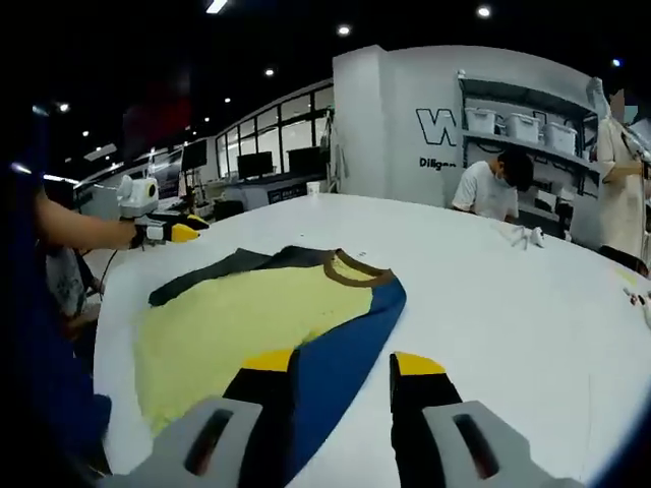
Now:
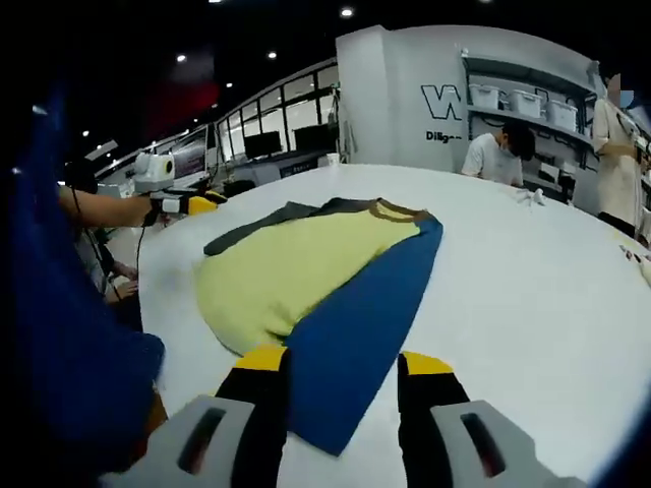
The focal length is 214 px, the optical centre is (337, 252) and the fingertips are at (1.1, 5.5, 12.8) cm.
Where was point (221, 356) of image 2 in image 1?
[144, 431]
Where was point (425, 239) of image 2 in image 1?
[379, 320]
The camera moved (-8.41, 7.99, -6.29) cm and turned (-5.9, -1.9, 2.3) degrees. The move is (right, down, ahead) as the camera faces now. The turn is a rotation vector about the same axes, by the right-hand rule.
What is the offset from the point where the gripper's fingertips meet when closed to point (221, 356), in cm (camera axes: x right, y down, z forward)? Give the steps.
In image 1: (144, 431)
Lens distortion: too large to triangulate
Depth ≈ 18.9 cm
Right of the camera ≈ -12.7 cm
Down from the camera ≈ 11.3 cm
Offset = (right, down, depth) − fingertips = (-12.7, 11.3, 18.9) − (1.1, 5.5, 12.8) = (-13.8, 5.8, 6.1) cm
If I closed now, would that point be between the fingertips? no
